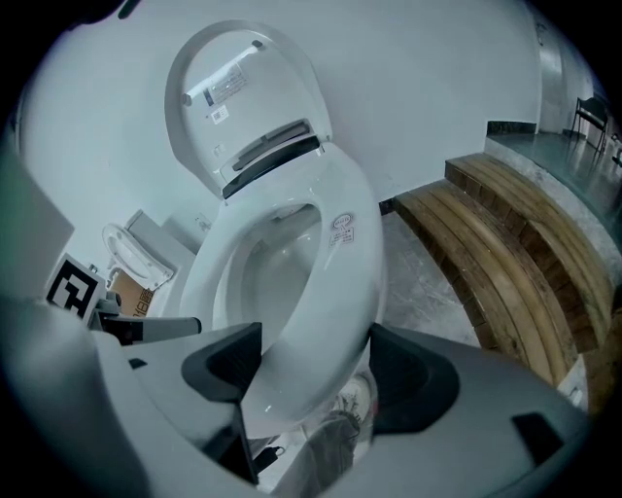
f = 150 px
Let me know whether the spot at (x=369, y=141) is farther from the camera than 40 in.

No.

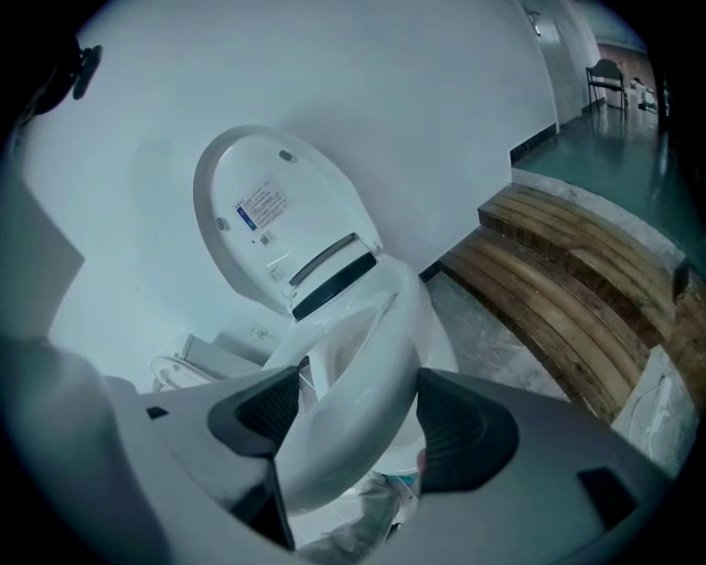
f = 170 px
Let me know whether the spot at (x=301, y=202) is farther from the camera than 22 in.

No.

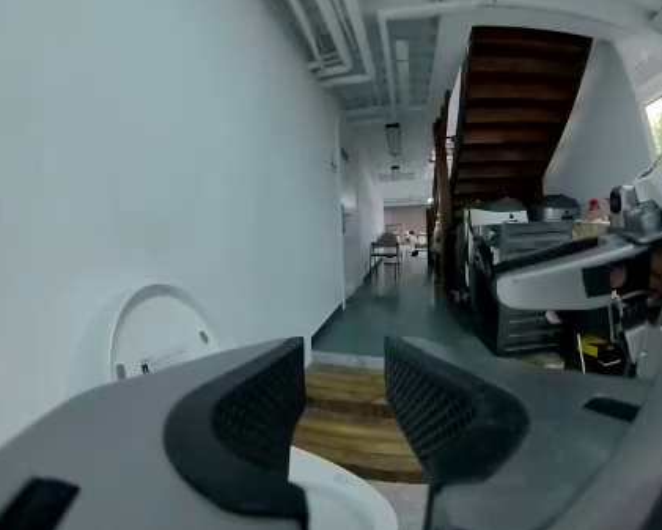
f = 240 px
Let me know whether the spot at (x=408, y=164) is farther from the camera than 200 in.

No.

